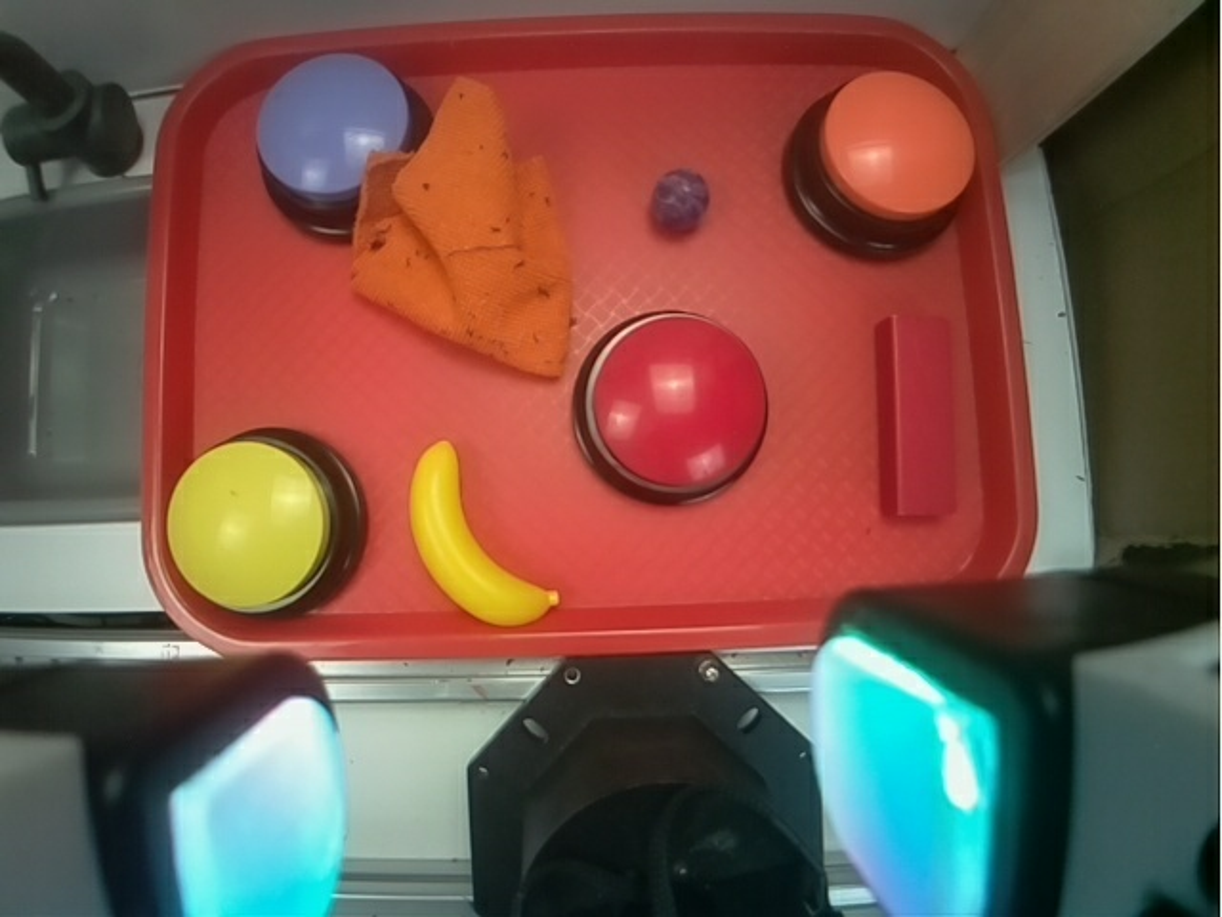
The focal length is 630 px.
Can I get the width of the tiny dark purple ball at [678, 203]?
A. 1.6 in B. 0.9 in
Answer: B.
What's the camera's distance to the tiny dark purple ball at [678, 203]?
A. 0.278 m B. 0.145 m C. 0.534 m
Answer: A.
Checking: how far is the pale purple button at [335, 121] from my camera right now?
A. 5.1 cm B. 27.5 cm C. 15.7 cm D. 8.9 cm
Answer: B.
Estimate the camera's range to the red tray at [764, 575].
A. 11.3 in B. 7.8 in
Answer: A.
